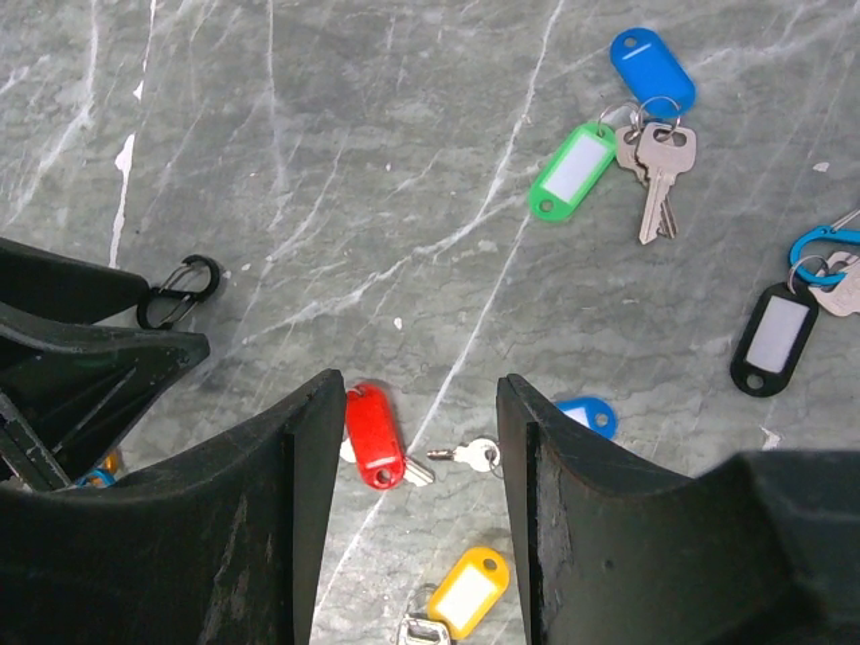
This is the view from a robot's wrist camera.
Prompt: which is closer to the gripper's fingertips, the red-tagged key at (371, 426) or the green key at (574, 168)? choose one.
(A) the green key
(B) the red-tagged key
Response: B

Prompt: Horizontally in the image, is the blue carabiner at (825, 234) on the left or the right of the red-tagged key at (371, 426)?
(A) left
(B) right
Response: B

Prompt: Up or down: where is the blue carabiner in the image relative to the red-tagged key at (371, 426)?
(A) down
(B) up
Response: B

